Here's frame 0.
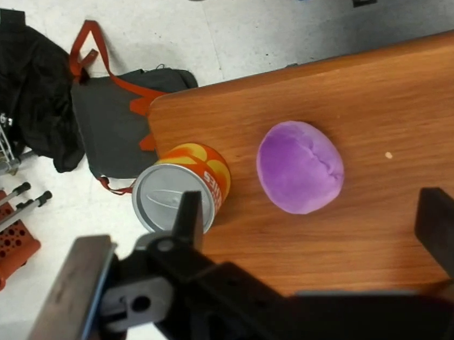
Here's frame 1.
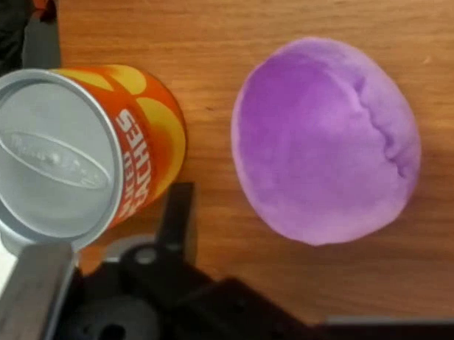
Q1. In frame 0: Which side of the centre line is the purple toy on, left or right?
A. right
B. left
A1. A

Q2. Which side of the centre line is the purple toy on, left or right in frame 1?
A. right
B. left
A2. A

